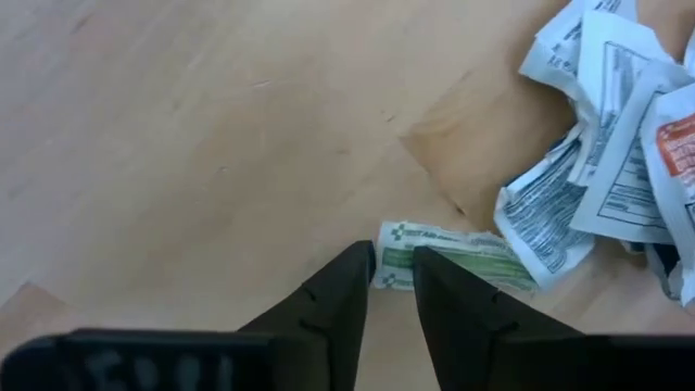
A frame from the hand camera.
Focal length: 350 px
What's the lateral misalignment of the white packet @ (619, 213) relative to the jaws? Give it in m.
Answer: right: 0.059 metres
From where this photo was taken, how far away is the white packet @ (619, 213)? Give it in m.
Answer: 0.089 metres
